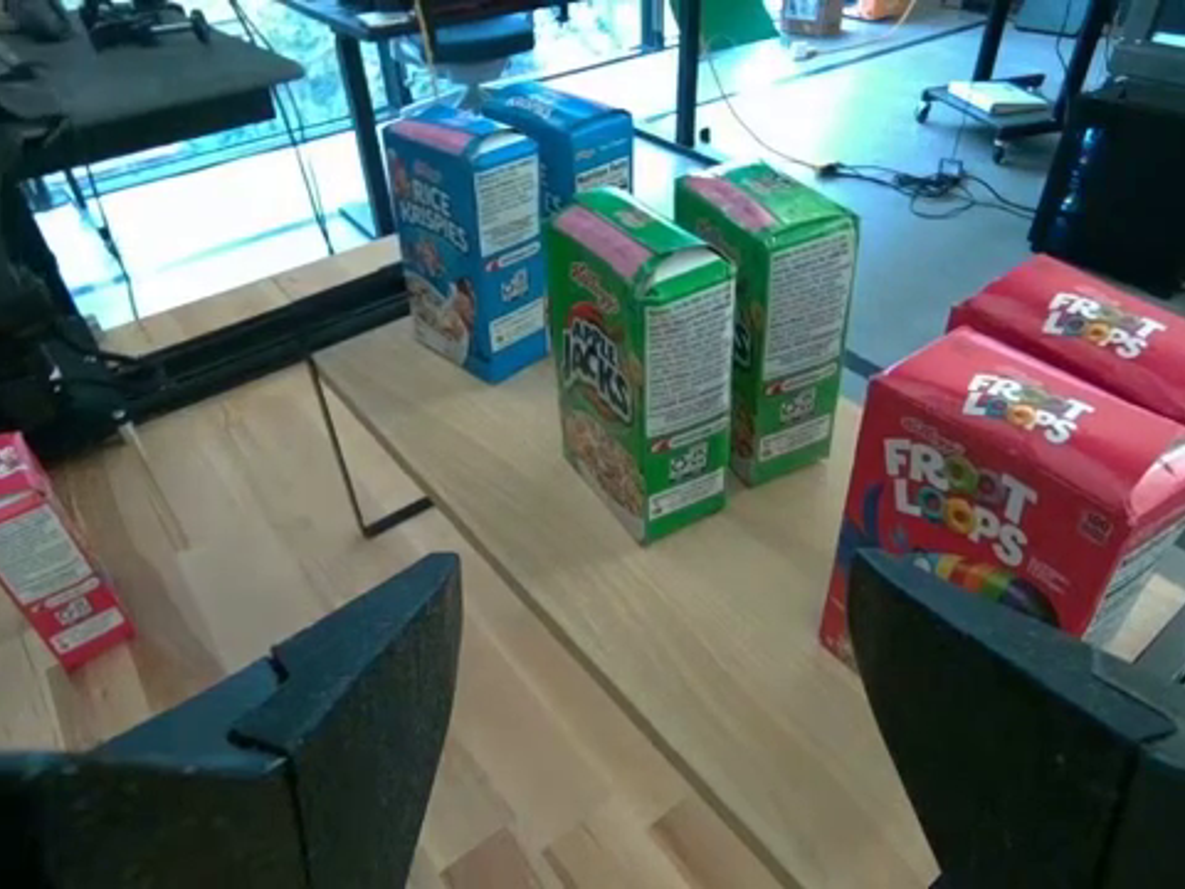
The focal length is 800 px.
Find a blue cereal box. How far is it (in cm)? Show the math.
Position in the image: (460, 161)
Endpoints: (458, 110), (477, 374)
Apparent span = √((477 − 458)² + (374 − 110)²) = 265 px
True span ≈ 13.0 cm
Depth = focal length × true span / apparent span = 800 × 13.0 / 265 = 39.2 cm
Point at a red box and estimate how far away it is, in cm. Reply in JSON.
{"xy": [25, 542], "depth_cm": 41.8}
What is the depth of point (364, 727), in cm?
7.3
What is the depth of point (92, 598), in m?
0.46
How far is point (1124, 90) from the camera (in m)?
2.28
